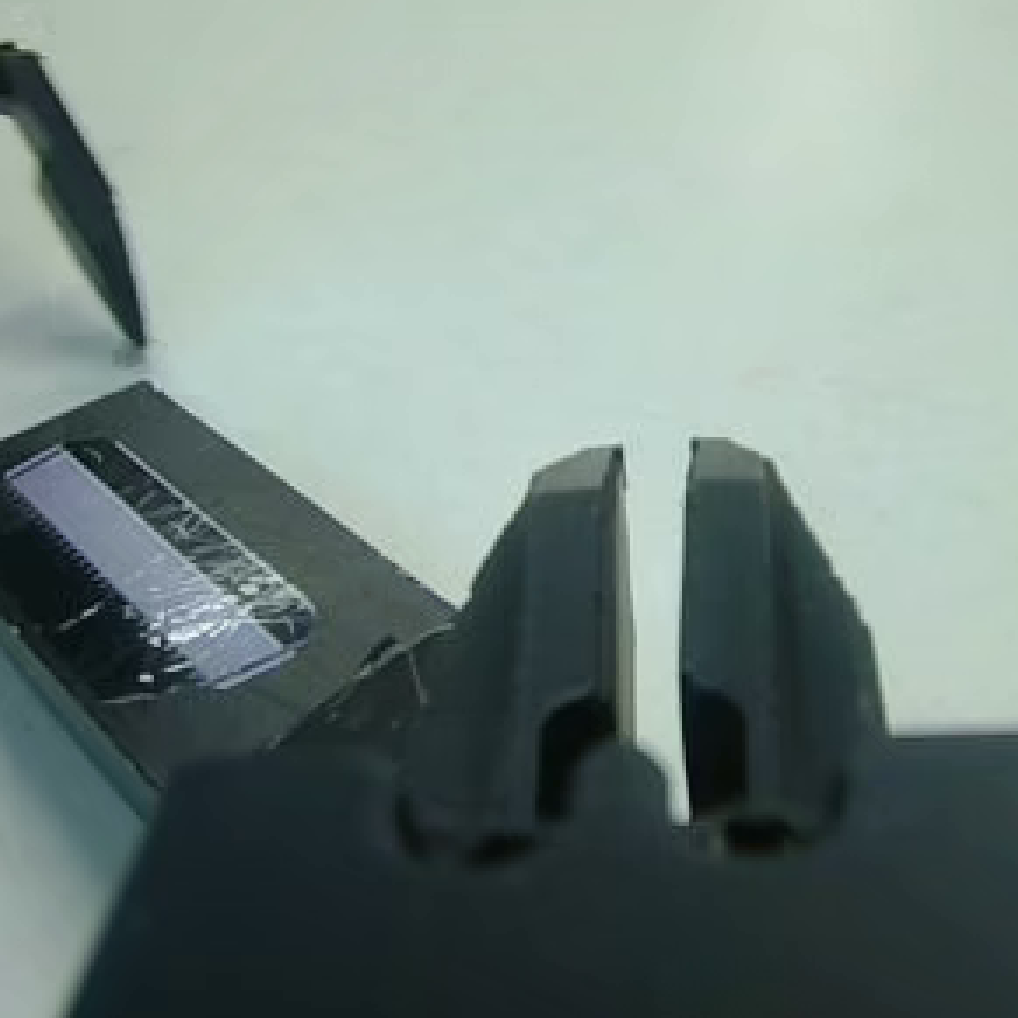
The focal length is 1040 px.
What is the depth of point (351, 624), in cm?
19.5
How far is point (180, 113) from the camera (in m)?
0.381
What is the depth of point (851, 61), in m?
0.451
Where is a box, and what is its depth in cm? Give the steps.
Location: (176, 592)
Edges: (50, 695), (295, 491)
Size in the image = √((295 - 50)² + (695 - 491)²) = 319 px
True size ≈ 5.9 cm
Distance = focal length · true size / size in the image = 1040 · 5.9 / 319 = 19.2 cm
